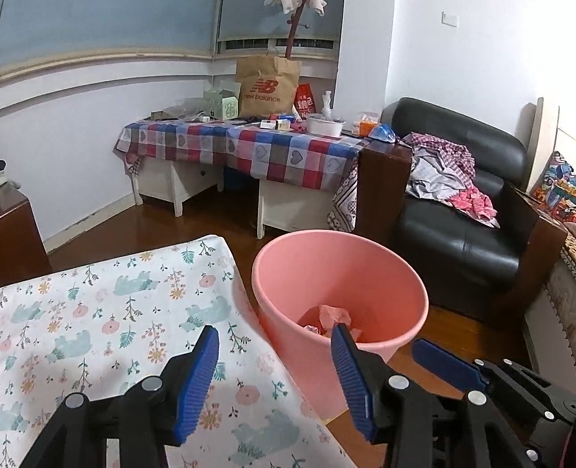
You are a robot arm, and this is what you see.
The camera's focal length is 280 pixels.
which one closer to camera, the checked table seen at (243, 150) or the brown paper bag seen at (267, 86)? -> It looks like the checked table is nearer.
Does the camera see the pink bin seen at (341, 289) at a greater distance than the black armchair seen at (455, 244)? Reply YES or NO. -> NO
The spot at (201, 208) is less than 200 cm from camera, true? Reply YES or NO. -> YES
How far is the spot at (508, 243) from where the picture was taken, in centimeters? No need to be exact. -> About 86 cm from the camera.
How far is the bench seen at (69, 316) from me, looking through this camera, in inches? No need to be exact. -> Around 10 in.
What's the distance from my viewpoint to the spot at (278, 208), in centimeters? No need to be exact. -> The spot at (278, 208) sits about 127 cm away.
